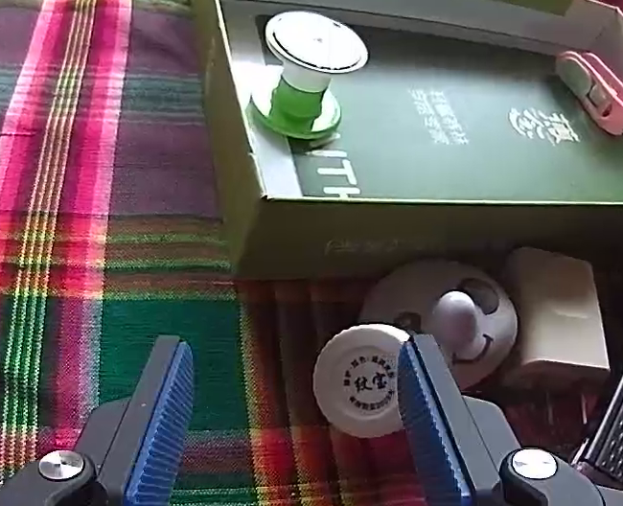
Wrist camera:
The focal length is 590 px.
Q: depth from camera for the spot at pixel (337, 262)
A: about 16.7 cm
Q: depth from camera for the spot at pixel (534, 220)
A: about 17.3 cm
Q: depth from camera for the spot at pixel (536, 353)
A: about 15.8 cm
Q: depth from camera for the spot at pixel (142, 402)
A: about 9.8 cm
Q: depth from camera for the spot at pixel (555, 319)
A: about 16.5 cm
